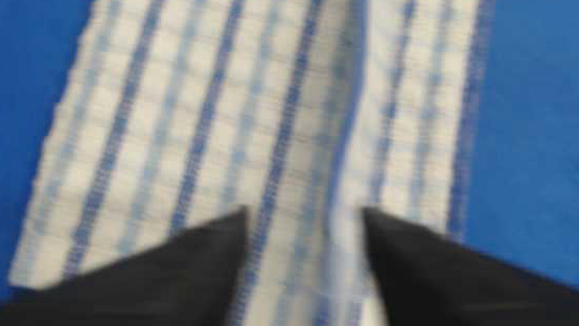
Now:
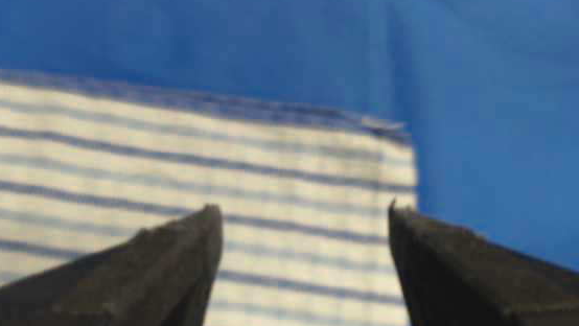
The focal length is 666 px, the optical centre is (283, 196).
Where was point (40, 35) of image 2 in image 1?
out of view
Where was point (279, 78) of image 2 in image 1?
out of view
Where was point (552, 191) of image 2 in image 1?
out of view
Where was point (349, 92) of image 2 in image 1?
out of view
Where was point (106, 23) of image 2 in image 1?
out of view
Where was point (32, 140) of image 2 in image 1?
out of view
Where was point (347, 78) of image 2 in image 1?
out of view
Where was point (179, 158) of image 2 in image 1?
out of view
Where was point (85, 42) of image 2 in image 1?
out of view
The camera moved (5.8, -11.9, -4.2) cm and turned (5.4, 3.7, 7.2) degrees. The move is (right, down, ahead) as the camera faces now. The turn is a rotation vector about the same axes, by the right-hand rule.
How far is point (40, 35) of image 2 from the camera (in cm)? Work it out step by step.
Match in image 1: out of view, so can't triangulate
Depth by eye ≈ 34.1 cm
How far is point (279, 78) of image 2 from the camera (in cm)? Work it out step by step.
Match in image 1: out of view, so can't triangulate
Depth by eye ≈ 34.5 cm
